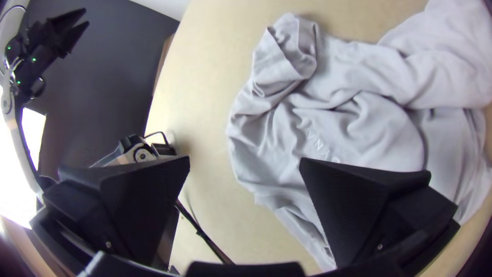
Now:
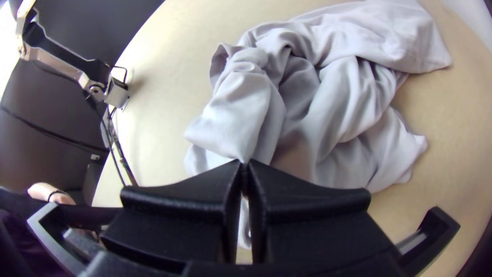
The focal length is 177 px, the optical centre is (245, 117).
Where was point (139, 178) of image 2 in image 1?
[225, 249]
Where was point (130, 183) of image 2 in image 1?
[214, 252]
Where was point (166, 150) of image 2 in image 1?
[252, 226]
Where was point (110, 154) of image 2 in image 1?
[179, 221]
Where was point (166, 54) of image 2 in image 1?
[208, 107]
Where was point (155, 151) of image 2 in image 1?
[237, 226]
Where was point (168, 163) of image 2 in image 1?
[259, 239]
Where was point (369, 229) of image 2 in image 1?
on the gripper
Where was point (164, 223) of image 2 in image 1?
on the gripper
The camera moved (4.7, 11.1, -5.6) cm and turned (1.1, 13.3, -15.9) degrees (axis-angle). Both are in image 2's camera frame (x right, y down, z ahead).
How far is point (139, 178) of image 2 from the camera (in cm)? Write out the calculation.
In image 1: (225, 249)
Lens distortion: too large to triangulate
Estimated depth: about 29.8 cm
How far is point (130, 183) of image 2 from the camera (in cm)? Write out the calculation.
In image 1: (214, 252)
Lens distortion: too large to triangulate
Estimated depth: about 30.7 cm
